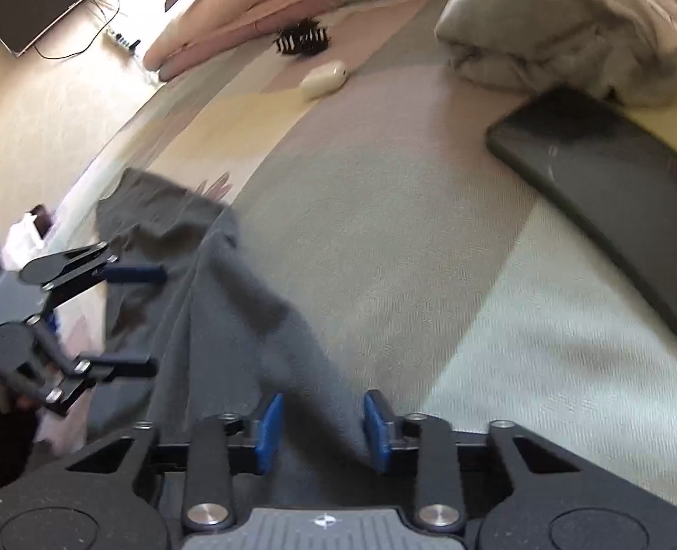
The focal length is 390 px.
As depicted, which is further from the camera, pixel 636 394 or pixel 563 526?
pixel 636 394

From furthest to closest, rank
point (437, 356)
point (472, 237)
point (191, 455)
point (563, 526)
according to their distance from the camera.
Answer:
point (472, 237) > point (437, 356) > point (191, 455) > point (563, 526)

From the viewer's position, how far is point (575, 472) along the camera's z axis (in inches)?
2.31

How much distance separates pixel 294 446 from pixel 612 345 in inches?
5.20

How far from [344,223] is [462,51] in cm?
16.0

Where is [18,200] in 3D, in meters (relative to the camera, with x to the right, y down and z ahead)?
(-1.460, -0.389, 1.343)

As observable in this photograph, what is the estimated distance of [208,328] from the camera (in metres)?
0.19

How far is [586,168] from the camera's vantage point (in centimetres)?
17.0

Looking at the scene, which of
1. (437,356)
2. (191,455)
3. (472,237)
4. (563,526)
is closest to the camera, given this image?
(563,526)

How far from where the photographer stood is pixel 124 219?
1.254 ft

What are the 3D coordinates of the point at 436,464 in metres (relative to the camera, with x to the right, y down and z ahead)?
(0.021, 0.039, 0.073)

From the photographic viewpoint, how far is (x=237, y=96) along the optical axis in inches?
18.74

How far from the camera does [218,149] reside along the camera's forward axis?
0.38 m

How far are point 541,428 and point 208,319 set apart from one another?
0.539 ft

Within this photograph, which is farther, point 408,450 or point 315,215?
point 315,215

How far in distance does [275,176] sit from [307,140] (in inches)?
1.83

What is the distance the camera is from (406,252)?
195mm

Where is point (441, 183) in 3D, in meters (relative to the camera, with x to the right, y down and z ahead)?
(0.059, -0.053, 0.215)

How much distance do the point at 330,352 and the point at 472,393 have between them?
0.07 meters

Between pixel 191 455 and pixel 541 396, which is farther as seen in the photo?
pixel 541 396

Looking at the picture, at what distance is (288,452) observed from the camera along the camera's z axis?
0.460 ft

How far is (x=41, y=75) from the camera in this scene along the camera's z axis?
1259mm

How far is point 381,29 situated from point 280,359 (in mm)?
465
